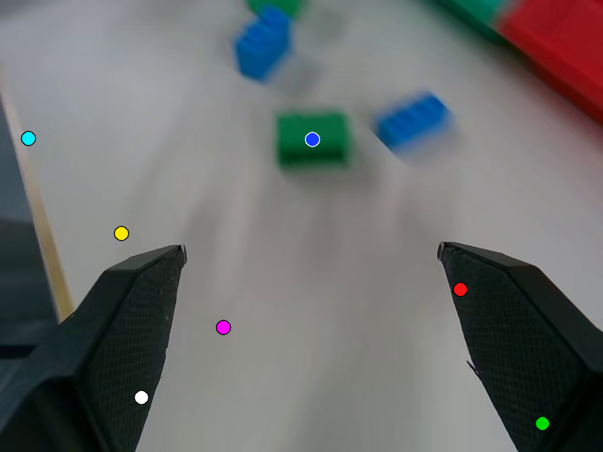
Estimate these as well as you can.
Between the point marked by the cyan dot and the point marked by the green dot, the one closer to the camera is the point marked by the green dot.
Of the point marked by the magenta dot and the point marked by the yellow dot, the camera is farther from the point marked by the yellow dot.
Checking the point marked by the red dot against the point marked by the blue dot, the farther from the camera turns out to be the point marked by the blue dot.
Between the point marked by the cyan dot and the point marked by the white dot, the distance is 0.18 m.
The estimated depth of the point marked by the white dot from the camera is 0.07 m.
